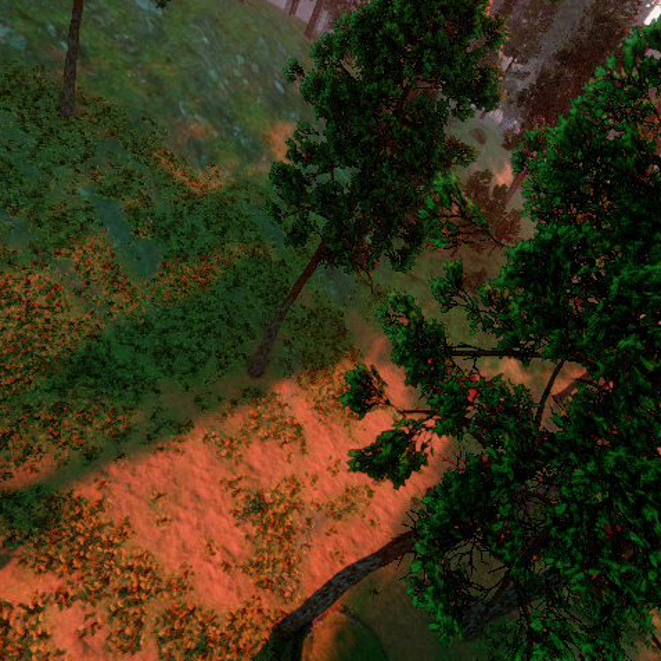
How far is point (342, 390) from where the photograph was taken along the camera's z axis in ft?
98.8

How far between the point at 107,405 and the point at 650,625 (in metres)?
23.0

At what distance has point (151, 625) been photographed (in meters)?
17.6

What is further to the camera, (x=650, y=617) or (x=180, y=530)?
(x=180, y=530)

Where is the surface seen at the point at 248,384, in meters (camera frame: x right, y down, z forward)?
(-4.83, 3.28, 27.04)

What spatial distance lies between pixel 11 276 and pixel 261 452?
52.0 feet

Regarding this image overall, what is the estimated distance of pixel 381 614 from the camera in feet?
70.7

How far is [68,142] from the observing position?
29.2 m

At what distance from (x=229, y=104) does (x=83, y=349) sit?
27.2 meters

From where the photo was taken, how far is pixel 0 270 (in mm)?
24073

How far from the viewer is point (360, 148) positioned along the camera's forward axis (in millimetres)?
16950

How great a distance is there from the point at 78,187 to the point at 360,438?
76.7 feet

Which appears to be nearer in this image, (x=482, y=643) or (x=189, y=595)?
(x=189, y=595)

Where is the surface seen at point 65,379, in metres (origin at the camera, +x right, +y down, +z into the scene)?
(-12.76, 2.39, 22.45)

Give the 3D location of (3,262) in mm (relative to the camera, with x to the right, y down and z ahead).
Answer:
(-16870, -3492, 24353)

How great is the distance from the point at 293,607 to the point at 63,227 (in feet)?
78.8

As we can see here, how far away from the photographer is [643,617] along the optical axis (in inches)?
228

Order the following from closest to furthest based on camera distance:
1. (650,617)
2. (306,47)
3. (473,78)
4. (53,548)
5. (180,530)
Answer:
(650,617), (473,78), (53,548), (180,530), (306,47)

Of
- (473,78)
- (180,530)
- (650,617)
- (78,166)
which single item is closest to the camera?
(650,617)

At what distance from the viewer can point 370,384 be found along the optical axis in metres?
10.0

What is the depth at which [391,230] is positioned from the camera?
59.8 ft

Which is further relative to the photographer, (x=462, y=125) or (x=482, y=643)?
(x=462, y=125)

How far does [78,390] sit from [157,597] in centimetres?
1042
